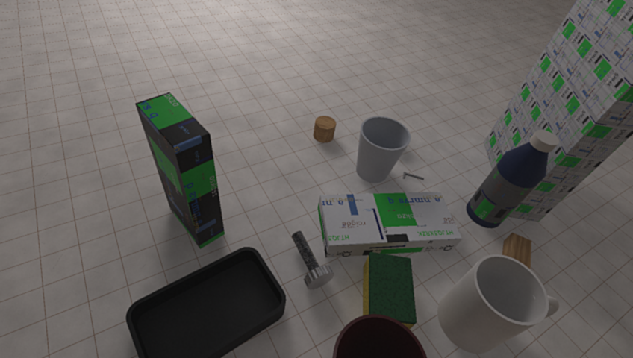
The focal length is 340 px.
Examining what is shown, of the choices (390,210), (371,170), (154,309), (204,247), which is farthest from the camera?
(371,170)

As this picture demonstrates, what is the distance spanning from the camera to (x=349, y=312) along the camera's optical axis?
0.433m

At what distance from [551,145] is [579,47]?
156 mm

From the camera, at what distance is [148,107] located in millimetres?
357

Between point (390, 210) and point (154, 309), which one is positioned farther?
point (390, 210)

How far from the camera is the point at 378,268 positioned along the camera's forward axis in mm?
434

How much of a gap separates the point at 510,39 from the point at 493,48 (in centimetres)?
11.0

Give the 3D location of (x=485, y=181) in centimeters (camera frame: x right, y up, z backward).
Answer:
(26.0, -0.4, -52.4)

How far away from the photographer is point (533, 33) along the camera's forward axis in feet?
3.630

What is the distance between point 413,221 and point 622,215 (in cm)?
41.7

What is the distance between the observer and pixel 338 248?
18.28 inches

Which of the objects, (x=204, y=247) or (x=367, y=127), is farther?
(x=367, y=127)

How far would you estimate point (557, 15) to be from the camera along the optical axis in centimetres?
125.1

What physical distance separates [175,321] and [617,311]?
0.594m

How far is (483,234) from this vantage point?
1.775 feet

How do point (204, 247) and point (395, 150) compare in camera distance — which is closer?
point (204, 247)

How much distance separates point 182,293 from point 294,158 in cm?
28.3

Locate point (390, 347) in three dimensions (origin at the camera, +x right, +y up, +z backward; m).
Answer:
(0.074, -0.169, -0.341)

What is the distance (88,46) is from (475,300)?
2.898 feet

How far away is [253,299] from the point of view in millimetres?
426

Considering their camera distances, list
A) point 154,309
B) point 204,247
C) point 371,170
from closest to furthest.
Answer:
point 154,309, point 204,247, point 371,170

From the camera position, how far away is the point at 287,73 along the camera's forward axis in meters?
0.778

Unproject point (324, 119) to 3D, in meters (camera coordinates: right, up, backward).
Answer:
(0.014, 0.109, -0.628)
